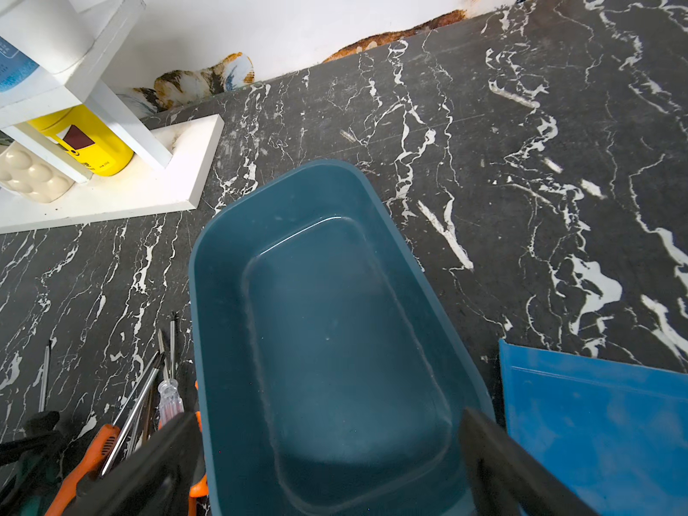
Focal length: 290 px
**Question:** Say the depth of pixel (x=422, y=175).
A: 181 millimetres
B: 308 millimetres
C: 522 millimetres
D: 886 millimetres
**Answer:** B

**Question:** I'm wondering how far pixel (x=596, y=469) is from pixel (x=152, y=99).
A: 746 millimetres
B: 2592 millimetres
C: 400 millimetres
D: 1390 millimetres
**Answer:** A

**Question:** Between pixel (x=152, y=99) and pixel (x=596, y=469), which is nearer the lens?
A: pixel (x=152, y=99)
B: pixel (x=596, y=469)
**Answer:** B

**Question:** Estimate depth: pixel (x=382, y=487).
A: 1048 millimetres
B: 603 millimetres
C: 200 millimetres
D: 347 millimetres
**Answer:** C

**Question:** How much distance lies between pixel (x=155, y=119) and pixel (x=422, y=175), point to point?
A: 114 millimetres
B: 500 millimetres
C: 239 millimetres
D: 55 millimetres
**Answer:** B

